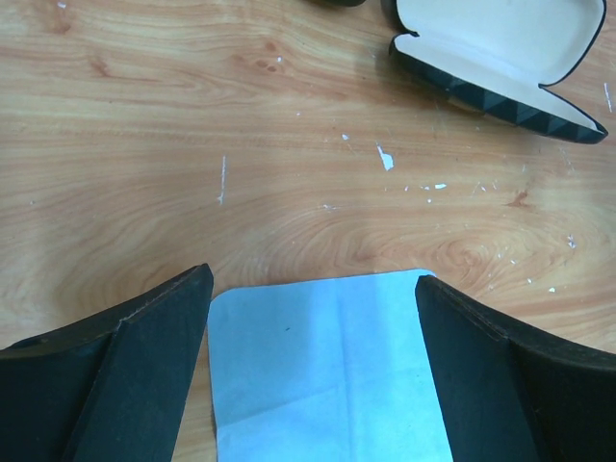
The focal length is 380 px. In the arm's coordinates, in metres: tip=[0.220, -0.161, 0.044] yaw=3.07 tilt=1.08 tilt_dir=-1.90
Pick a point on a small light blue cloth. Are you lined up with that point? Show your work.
Small light blue cloth: pixel (320, 366)
Where the gripper would land if lowered straight down: (280, 282)
Error right in the picture ≈ 0.023 m
Error up in the picture ≈ -0.040 m
Picture right, in the arm's axes = (cos(yaw), sin(yaw)) = (cos(3.07), sin(3.07)) = (-0.997, 0.072)
Picture up, in the arm's axes = (-sin(yaw), cos(yaw)) = (-0.072, -0.997)
Move = error right · picture right + error up · picture up = 0.023 · (-0.997, 0.072) + (-0.040) · (-0.072, -0.997) = (-0.020, 0.042) m
New position = tip + move = (0.220, -0.161) + (-0.020, 0.042) = (0.200, -0.119) m
Length of the move = √((-0.020)² + 0.042²) = 0.047 m
Lined up (within 0.02 m)? 0.047 ≥ 0.02, so no
